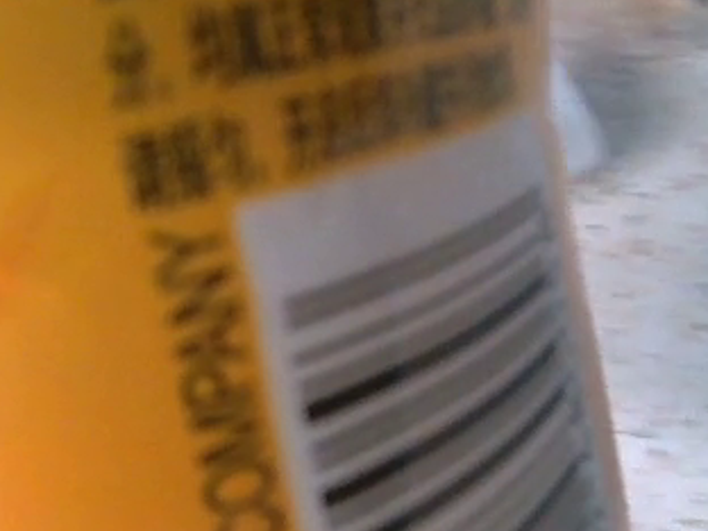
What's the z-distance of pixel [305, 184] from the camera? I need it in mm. It's 50mm away.
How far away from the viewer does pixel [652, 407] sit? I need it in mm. The camera is 238mm from pixel [652, 407].
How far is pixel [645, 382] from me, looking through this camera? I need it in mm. I'd estimate 241mm.
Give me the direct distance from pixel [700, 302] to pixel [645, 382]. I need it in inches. About 1in, straight-line.
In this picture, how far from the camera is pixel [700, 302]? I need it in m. About 0.24m from the camera.
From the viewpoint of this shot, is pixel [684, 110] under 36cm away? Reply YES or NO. YES
